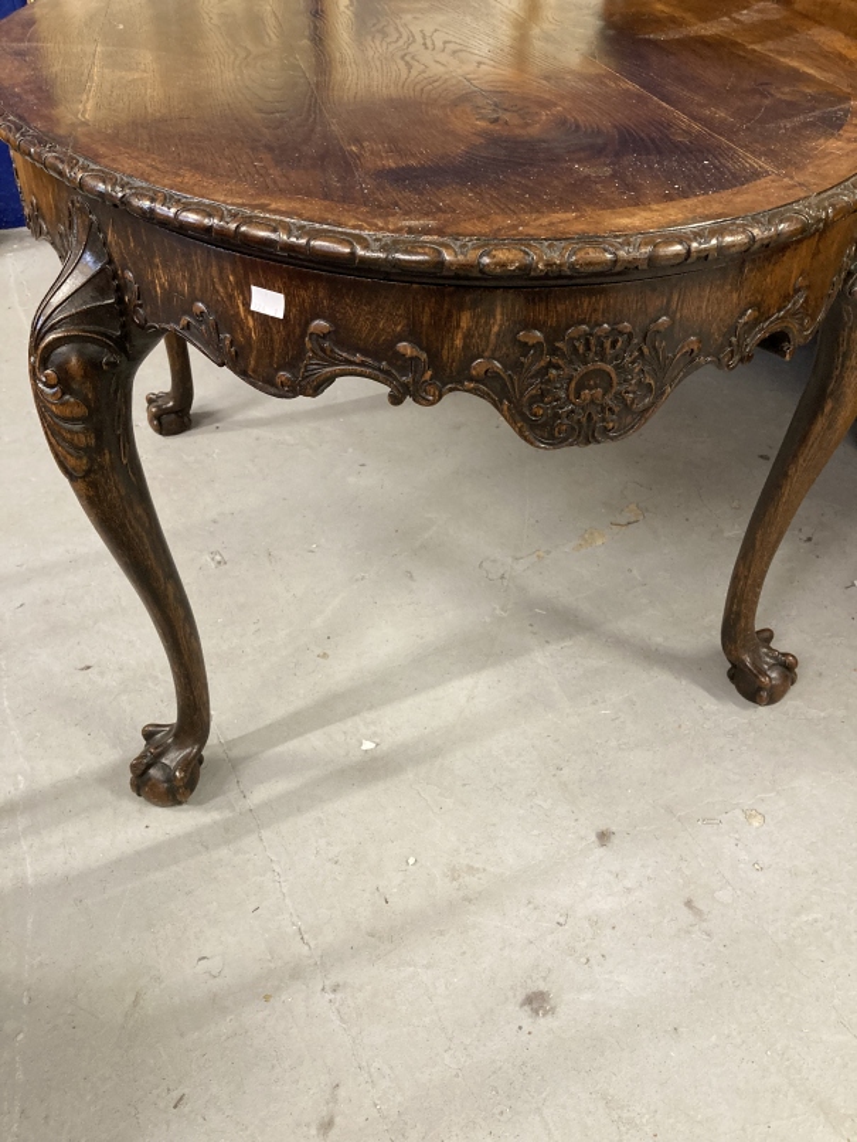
For the ball and claw foot located at (764, 672), is its width over 0.2 m? Answer yes or no.
no
How much does the carved scroll volute located at (81, 350) measure along its longest side? [m]
about 0.25 m
quick check: the cabriole leg located at (115, 482) or the ball and claw foot located at (764, 672) closer to cam?
the cabriole leg
Give the depth of the carved scroll volute located at (81, 350) relative to the camera. [m]
about 1.45 m
